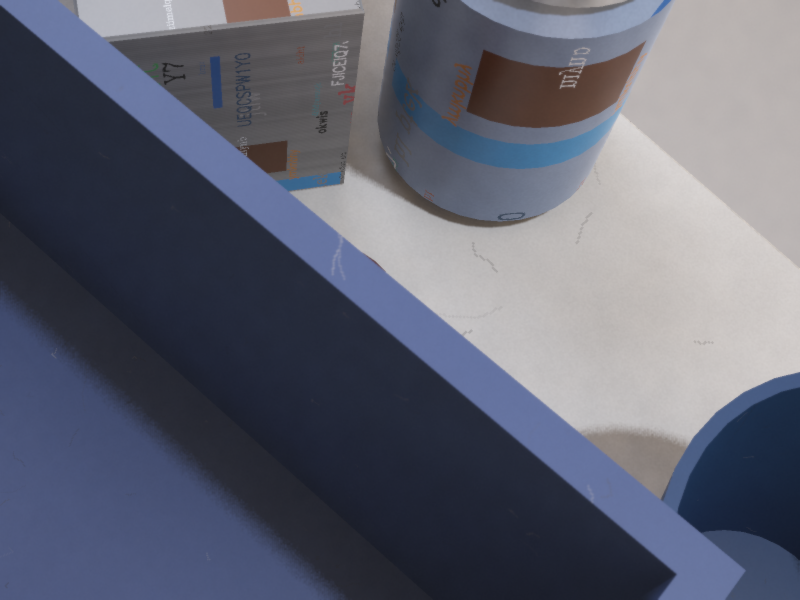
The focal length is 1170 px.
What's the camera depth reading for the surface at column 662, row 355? 315 millimetres.
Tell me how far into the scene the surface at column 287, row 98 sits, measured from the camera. 282 millimetres.
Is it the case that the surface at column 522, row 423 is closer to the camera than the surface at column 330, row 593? Yes.
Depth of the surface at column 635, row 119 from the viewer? 1201 millimetres.
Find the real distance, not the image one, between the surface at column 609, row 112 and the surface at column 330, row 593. 134 millimetres.
